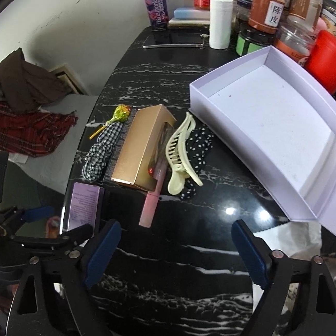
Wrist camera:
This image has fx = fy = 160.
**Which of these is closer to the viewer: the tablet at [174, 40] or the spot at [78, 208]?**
the spot at [78, 208]

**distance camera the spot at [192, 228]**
The camera is 18.4 cm from the spot at [192, 228].

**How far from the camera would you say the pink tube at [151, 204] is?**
About 18.9 cm from the camera.

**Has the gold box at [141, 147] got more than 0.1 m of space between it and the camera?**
Yep.

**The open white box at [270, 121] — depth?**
About 20.3 cm.

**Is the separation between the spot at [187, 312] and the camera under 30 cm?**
Yep.

